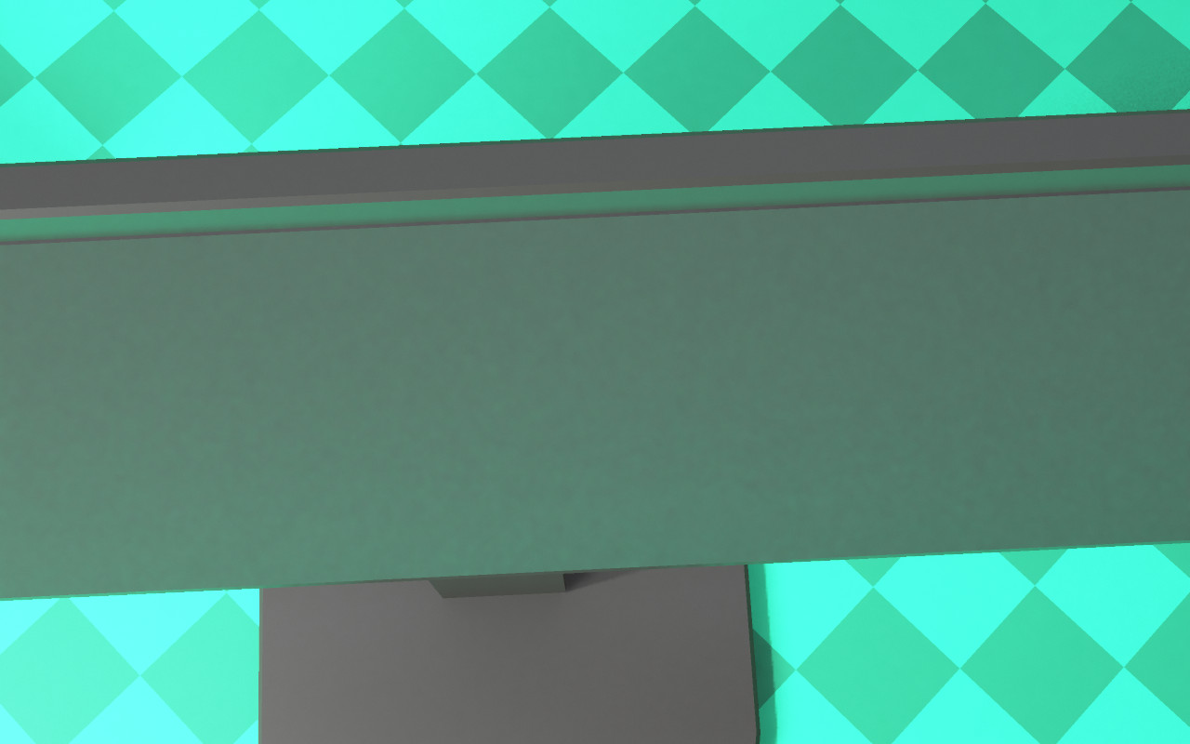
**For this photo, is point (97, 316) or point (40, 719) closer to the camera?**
Point (97, 316)

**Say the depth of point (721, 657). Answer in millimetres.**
673 mm

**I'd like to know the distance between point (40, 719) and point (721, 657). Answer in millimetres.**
304 mm

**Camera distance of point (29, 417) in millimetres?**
298 mm

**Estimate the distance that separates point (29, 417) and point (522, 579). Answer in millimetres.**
354 mm

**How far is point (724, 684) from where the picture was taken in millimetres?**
670 mm

